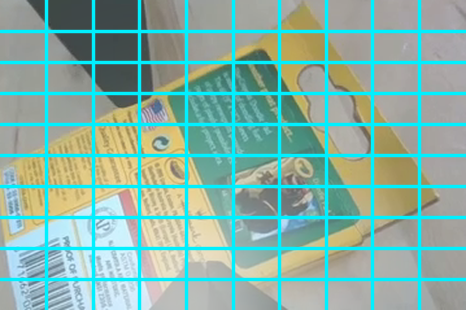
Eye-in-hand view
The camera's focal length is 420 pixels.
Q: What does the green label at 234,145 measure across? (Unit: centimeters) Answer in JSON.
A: {"estimate_cm": 3.2}
